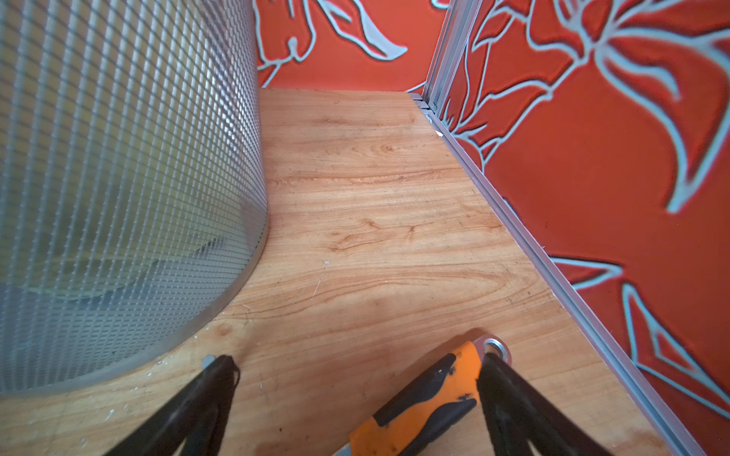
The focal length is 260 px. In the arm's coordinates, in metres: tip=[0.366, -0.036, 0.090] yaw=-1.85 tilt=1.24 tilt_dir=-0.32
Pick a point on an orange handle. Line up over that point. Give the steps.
Orange handle: at (466, 374)
Where the gripper would land: (345, 411)
Gap right in the image ≈ 0.076 m
Gap up in the image ≈ 0.020 m
Image right, in the arm's axes = (cos(yaw), sin(yaw)) = (cos(-1.85), sin(-1.85)) = (-0.276, -0.961)
Image up, in the arm's axes = (-sin(yaw), cos(yaw)) = (0.961, -0.276)
Move = gap right · image right + gap up · image up = 0.076 · (-0.276, -0.961) + 0.020 · (0.961, -0.276) = (-0.002, -0.079) m
Target = tip + move = (0.366, -0.036) + (-0.002, -0.079) = (0.364, -0.115) m
Distance to move = √((-0.002)² + (-0.079)²) = 0.079 m
Already lined up (within 0.02 m)? 0.079 ≥ 0.02, so no
